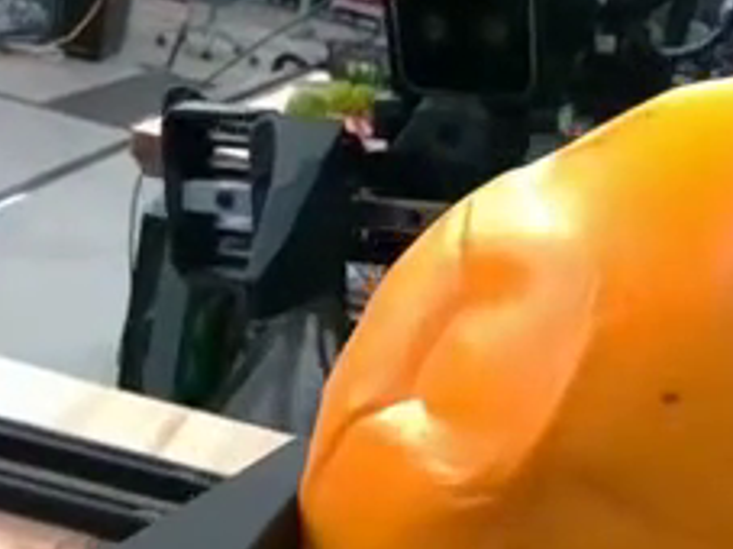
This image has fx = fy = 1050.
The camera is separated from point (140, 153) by 166.4 cm.
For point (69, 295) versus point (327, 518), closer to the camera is point (327, 518).
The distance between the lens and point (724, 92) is 8.8 cm.
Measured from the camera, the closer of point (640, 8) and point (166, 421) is point (640, 8).
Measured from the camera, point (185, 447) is 75.5 cm away.
